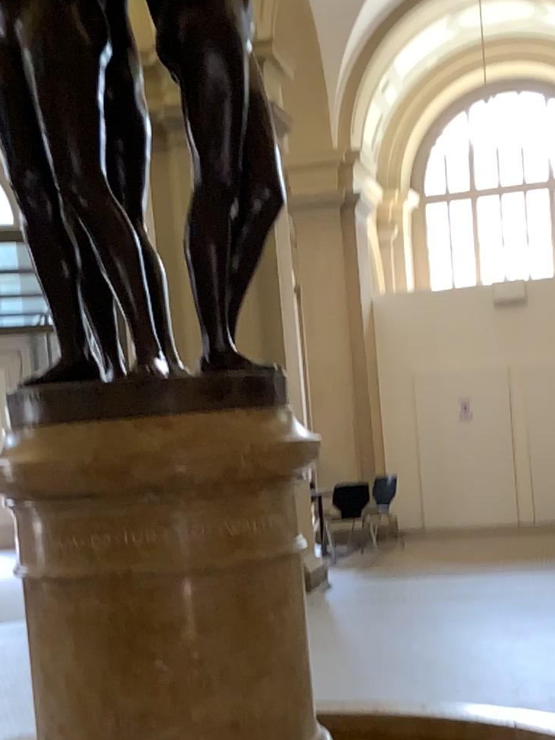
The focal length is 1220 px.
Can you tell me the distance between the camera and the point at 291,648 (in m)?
1.85

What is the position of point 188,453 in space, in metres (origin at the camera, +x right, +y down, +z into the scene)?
(-0.13, 0.12, 1.70)

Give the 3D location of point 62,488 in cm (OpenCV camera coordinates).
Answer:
(-30, 17, 171)

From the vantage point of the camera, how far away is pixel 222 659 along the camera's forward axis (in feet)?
5.70

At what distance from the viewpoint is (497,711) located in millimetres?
2574

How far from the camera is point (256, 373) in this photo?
73.3 inches

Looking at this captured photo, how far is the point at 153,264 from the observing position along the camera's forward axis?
1.84 meters

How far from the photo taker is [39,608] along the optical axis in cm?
177

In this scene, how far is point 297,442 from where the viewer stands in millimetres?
1869

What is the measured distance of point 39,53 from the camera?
1789mm

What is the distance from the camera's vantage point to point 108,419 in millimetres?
1694
